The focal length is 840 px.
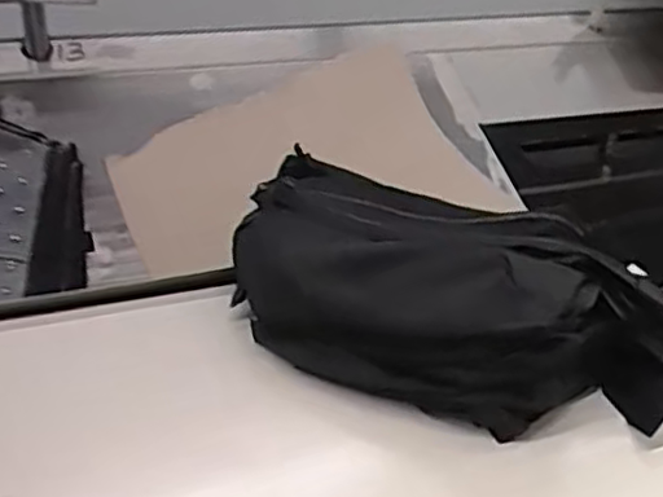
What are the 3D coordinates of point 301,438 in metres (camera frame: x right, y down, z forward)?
(-0.019, 0.117, 0.517)

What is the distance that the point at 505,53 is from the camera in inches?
44.08

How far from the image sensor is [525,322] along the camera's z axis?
495mm

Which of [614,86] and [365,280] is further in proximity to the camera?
[614,86]

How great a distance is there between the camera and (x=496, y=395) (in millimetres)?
510

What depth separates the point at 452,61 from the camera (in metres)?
1.085

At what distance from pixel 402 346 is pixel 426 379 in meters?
0.026

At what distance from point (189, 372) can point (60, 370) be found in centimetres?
8.5

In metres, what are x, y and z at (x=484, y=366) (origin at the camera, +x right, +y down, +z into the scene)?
(0.094, 0.072, 0.509)

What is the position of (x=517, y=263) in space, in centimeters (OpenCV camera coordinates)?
(12.2, 1.0, 54.7)

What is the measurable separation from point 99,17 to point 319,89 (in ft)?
0.813

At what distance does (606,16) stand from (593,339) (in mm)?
781

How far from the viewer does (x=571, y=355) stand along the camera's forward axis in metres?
0.519

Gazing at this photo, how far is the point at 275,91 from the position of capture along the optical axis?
937 mm

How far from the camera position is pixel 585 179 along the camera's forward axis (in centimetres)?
223.9

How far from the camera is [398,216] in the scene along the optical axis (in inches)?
24.82

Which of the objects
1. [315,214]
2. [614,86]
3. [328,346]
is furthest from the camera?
[614,86]

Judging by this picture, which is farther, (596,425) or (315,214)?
(315,214)

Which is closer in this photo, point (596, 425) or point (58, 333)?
point (596, 425)

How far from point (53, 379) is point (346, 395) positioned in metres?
0.192

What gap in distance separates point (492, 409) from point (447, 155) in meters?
0.445

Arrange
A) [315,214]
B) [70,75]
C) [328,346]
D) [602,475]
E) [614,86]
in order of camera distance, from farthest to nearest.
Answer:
1. [614,86]
2. [70,75]
3. [315,214]
4. [328,346]
5. [602,475]

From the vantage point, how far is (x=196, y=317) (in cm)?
61.2
